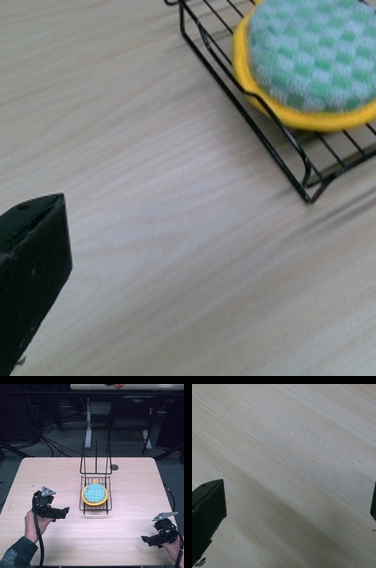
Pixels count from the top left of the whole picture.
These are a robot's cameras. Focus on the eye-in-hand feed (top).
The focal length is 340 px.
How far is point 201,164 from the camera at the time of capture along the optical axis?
0.827 feet

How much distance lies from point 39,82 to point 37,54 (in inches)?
1.35

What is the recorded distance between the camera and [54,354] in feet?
0.65

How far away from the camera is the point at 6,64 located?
29.9cm

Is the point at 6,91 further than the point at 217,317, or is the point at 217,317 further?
the point at 6,91

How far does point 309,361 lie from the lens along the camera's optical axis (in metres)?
0.19

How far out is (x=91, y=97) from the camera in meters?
0.28

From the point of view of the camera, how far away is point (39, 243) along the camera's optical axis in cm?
7.6

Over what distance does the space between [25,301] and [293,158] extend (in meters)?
0.22

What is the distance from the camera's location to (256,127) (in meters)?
0.26

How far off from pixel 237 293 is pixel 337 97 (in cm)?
13.5

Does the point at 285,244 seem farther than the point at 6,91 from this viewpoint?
No

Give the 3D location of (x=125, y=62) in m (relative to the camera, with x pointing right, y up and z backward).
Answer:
(-0.054, 0.110, -0.299)

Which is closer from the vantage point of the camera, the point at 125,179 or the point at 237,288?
the point at 237,288

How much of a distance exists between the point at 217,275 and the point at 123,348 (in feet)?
0.23

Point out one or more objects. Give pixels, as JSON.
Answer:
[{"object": "black wire rack", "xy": [309, 168]}]

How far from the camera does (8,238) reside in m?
0.07

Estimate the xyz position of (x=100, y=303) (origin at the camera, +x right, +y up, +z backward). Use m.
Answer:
(-0.053, -0.070, -0.209)
